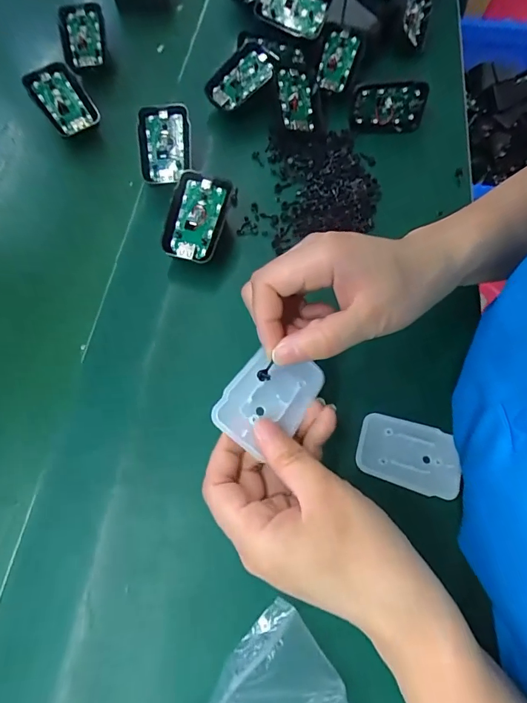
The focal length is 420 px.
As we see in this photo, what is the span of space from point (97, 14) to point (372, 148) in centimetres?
31.3

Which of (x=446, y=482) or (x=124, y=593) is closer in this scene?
(x=124, y=593)

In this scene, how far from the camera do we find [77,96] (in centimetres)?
38.8

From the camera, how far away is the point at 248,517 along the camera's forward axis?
195mm

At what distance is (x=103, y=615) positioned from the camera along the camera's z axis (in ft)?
0.801

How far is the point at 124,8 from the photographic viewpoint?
0.497m

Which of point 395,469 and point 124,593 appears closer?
point 124,593

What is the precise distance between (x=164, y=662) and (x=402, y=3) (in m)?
0.607

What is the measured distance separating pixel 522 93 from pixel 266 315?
2.486 ft

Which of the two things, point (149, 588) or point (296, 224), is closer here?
point (149, 588)

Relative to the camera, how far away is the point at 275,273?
21.5 centimetres

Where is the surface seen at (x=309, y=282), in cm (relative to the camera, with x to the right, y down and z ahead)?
(2.4, -3.6, 21.7)

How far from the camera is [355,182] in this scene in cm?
37.2

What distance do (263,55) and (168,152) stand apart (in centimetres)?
13.9

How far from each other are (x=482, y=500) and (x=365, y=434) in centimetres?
9.5

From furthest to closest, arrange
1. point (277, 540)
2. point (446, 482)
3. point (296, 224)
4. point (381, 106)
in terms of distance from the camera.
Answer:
point (381, 106) → point (296, 224) → point (446, 482) → point (277, 540)

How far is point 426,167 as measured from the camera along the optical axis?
0.399 meters

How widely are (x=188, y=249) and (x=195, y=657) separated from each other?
0.269m

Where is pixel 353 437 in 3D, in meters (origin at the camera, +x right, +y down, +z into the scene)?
(0.062, 0.060, 0.289)

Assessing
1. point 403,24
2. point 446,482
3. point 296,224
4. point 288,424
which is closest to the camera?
point 288,424

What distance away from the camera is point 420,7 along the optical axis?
0.450 m

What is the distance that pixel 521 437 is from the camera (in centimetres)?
18.4

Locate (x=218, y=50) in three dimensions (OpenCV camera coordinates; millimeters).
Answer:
(-53, -359, 499)
